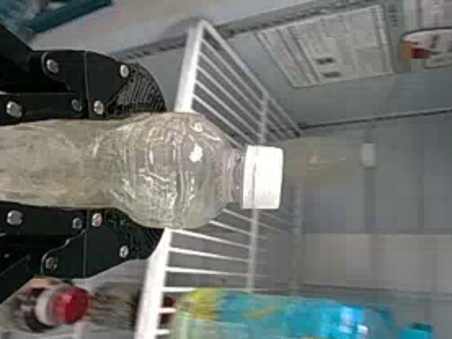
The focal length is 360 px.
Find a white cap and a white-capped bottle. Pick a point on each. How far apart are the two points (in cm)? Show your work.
White cap: pixel (263, 167), depth ~ 15.9 cm
White-capped bottle: pixel (150, 165), depth ~ 14.2 cm
Offset in the image plane ~ 4.5 cm
Depth offset = 15.9 - 14.2 = 1.7 cm
Straight-line distance = sqrt(offset in the image plane**2 + depth offset**2) = sqrt(4.5**2 + 1.7**2) = 4.8 cm
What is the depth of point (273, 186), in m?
0.161
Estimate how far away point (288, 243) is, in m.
0.588
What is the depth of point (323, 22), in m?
0.382
